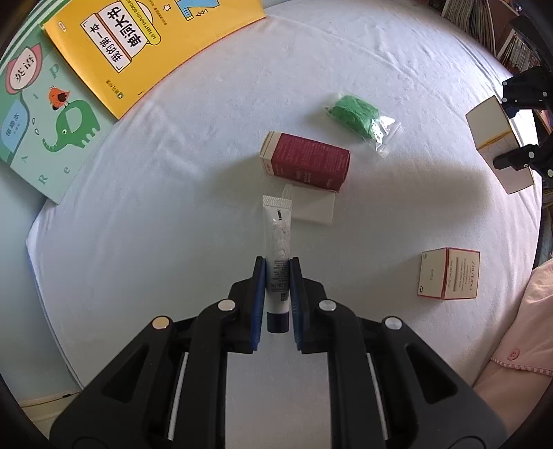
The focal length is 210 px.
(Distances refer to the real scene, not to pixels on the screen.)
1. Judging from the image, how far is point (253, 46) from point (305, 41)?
8.3 cm
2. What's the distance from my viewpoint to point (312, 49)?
23.9 cm
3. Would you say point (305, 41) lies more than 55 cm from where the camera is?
nope
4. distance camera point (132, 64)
18.8 cm
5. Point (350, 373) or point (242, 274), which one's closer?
point (350, 373)
